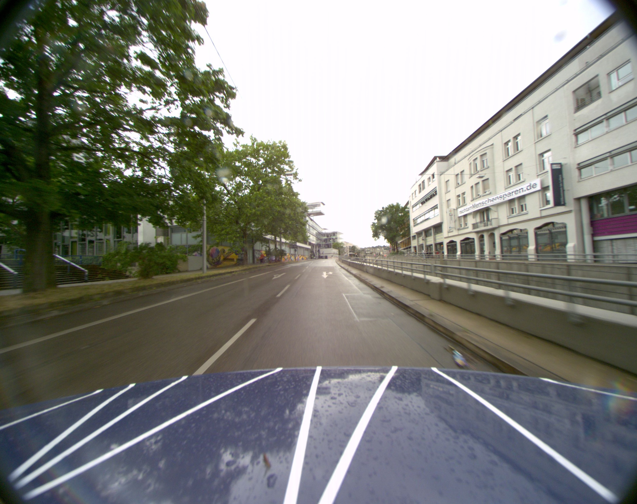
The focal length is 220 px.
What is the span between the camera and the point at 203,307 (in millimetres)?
7587

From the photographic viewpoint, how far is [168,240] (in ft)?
84.9

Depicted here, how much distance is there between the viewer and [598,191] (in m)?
18.1

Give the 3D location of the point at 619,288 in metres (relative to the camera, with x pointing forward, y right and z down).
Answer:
(8.43, 11.28, 1.28)

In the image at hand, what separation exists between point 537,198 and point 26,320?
35558 millimetres

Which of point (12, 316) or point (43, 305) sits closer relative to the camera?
point (12, 316)

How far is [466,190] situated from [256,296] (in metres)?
37.1

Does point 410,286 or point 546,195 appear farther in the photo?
point 546,195

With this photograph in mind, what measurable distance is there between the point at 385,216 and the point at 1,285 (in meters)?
72.5

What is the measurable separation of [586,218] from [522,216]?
5.82m

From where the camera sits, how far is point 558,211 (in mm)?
21157

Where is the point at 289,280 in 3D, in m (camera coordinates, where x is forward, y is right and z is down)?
(14.30, -1.92, 1.66)

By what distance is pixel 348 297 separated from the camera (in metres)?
8.60

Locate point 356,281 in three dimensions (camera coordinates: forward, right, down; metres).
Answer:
(13.28, 2.18, 1.61)

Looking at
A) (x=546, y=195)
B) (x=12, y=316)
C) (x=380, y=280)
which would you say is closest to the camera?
(x=12, y=316)

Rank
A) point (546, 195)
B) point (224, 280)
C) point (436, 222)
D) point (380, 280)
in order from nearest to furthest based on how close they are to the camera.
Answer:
1. point (380, 280)
2. point (224, 280)
3. point (546, 195)
4. point (436, 222)

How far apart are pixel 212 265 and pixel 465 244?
37.2 m

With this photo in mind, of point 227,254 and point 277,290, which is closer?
point 277,290

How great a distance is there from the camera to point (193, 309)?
289 inches

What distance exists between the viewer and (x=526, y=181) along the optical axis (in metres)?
24.1

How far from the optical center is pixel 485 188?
29438 millimetres

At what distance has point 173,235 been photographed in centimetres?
2879

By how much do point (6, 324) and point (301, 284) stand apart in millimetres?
9678
